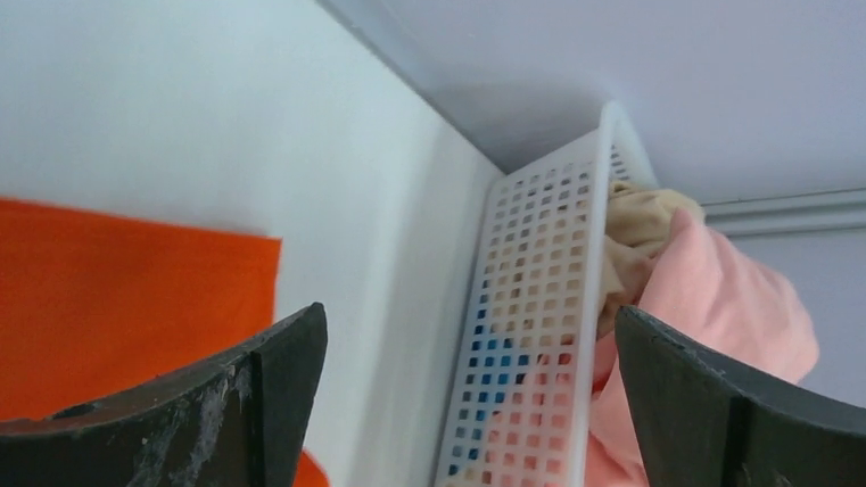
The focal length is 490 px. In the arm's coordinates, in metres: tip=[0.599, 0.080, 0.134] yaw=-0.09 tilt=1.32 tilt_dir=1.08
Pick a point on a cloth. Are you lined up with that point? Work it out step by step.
Cloth: at (132, 295)
Where the gripper would land if lowered straight down: (257, 327)
Offset right in the picture ≈ -0.049 m
Offset up in the picture ≈ 0.008 m
Picture right, in the arm's axes = (cos(yaw), sin(yaw)) = (cos(-0.09), sin(-0.09)) = (0.996, -0.090)
Picture up, in the arm's axes = (-sin(yaw), cos(yaw)) = (0.090, 0.996)
Move = offset right × picture right + offset up × picture up = -0.049 × (0.996, -0.090) + 0.008 × (0.090, 0.996) = (-0.048, 0.012) m
Target = tip + move = (0.599, 0.080) + (-0.048, 0.012) = (0.551, 0.092) m
Length of the move = √((-0.048)² + 0.012²) = 0.049 m
Lined up (within 0.02 m)? 0.049 ≥ 0.02, so no
